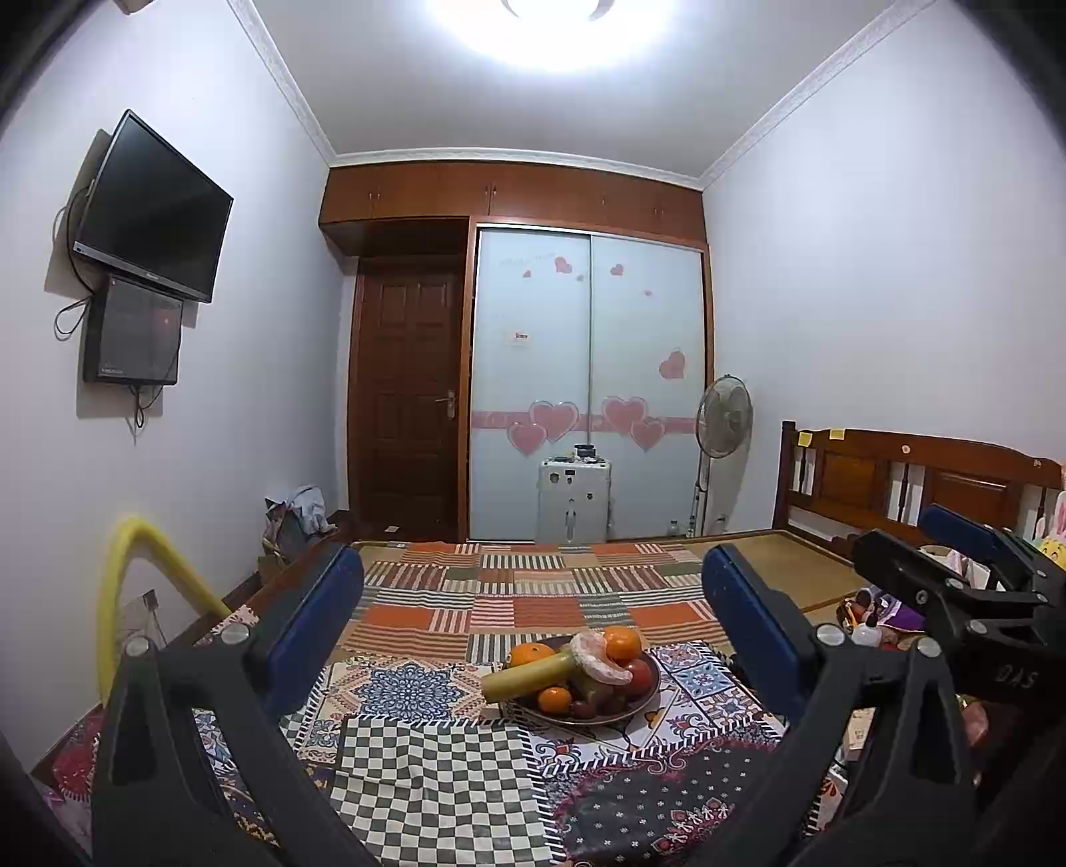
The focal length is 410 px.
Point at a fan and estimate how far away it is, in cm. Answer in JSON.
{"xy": [723, 417], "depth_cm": 191.6}
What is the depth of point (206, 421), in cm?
124.3
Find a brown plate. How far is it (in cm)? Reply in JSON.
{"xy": [634, 705], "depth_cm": 37.5}
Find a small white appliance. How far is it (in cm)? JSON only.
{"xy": [571, 489], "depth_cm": 201.2}
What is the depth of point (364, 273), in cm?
279.4
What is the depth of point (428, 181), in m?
2.187
